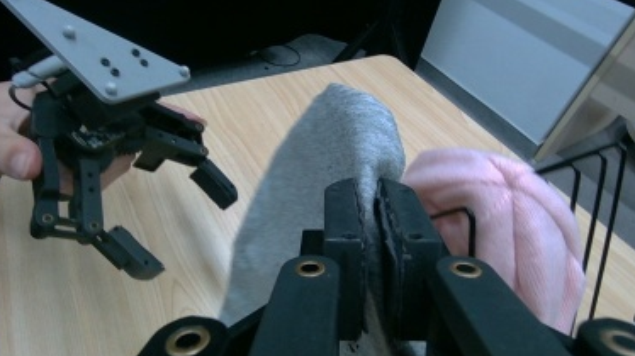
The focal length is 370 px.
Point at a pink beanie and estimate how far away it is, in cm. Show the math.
Pixel: (483, 182)
Edges: (420, 156), (584, 280)
Size in pixels = sqrt((584 - 420)**2 + (280 - 156)**2) = 206 px
Real size ~ 11.6 cm
Distance = focal length * real size / size in pixels = 370 * 11.6 / 206 = 20.8 cm
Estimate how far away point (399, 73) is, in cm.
64.1
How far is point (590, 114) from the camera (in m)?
1.428
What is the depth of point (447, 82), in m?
1.719
